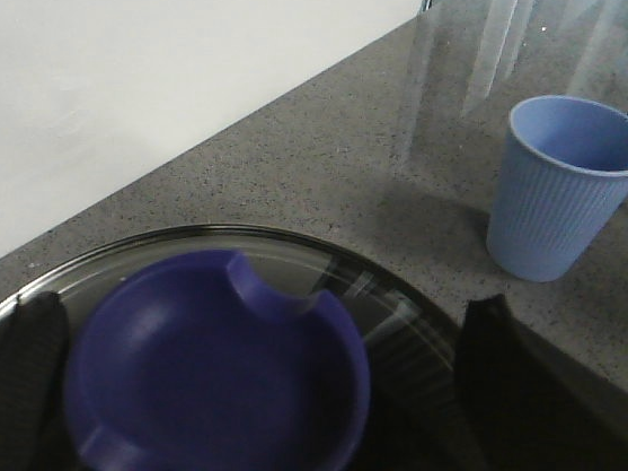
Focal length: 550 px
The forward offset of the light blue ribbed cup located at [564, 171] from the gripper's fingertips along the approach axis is 0.20m.
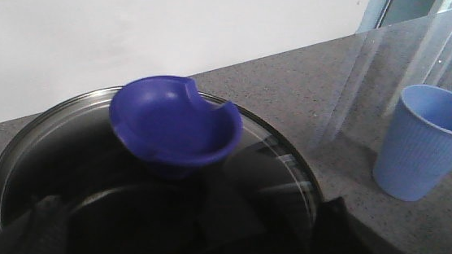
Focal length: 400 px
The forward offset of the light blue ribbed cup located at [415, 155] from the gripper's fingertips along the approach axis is 0.24m.
